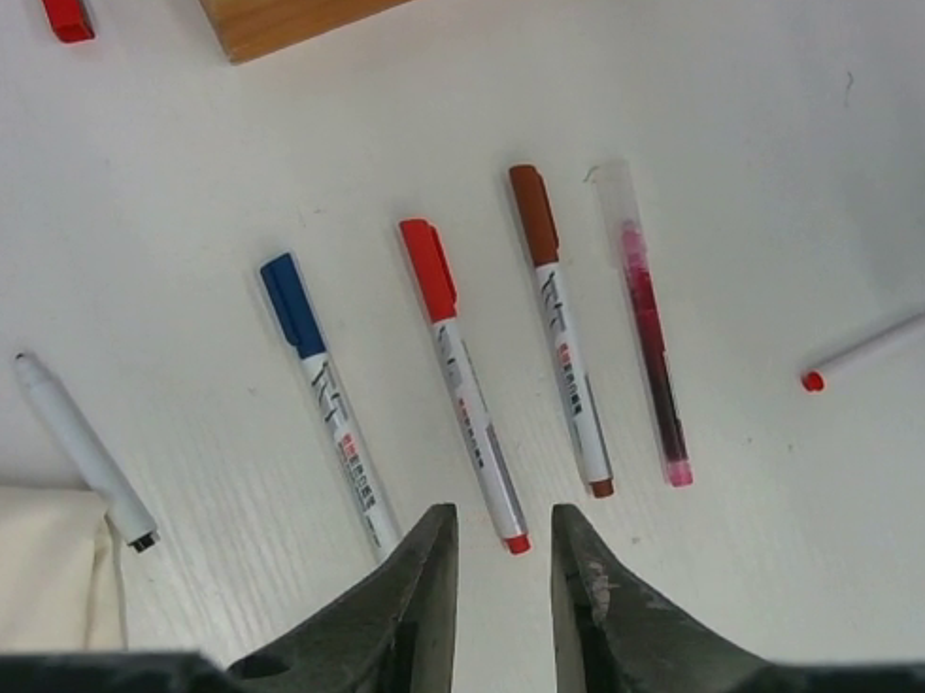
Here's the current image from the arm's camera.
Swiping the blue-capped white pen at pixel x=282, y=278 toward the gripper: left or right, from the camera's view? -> right
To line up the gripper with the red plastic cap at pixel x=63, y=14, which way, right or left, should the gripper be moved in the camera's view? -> left
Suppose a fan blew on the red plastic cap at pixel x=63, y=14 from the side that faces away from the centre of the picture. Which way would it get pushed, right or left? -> right
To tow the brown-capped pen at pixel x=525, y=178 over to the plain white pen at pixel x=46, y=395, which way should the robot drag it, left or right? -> left
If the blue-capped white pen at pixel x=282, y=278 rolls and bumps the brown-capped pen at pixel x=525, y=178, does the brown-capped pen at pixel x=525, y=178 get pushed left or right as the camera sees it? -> right
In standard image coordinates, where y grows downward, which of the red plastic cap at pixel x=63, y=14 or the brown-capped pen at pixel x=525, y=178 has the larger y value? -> the brown-capped pen
